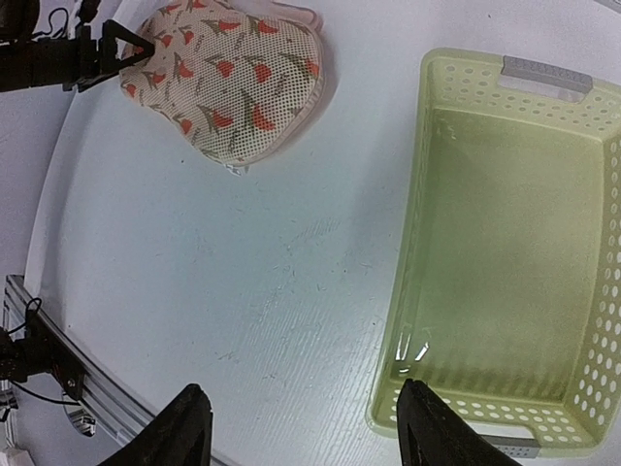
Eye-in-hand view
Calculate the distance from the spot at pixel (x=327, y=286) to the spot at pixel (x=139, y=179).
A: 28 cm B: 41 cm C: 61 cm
A

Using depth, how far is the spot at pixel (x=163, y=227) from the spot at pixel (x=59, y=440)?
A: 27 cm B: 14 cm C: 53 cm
C

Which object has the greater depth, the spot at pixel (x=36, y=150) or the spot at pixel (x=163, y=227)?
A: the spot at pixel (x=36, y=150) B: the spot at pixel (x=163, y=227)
A

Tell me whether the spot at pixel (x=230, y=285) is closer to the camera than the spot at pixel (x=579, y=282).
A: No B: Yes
A

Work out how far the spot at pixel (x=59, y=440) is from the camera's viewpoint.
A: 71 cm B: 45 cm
B

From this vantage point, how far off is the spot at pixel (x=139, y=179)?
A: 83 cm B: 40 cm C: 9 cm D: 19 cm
B

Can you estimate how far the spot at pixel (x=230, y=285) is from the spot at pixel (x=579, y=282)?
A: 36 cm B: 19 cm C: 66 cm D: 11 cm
A

